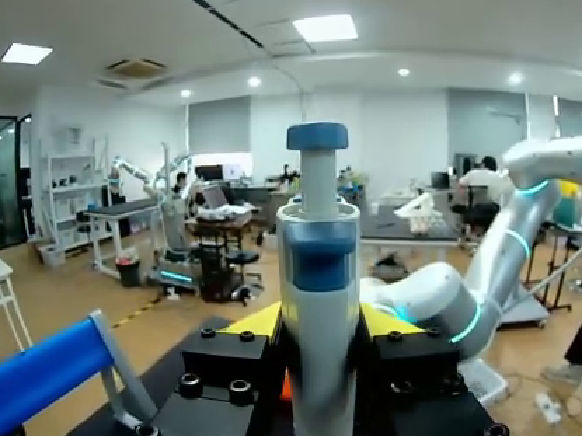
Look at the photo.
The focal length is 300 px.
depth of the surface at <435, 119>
4.6 meters.
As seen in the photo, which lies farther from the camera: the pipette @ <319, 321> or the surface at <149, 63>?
Looks like the surface at <149, 63>.
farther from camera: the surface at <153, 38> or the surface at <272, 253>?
Farther: the surface at <272, 253>
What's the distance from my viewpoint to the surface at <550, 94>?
The camera is 3.6 meters from the surface at <550, 94>.
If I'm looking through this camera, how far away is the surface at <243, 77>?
Looks like 4.1 meters.
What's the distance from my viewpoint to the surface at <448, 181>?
Estimated at 4.5 meters.
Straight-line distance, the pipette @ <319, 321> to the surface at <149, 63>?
That's roughly 4.3 meters.
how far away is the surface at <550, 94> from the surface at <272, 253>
About 5.8 meters apart.
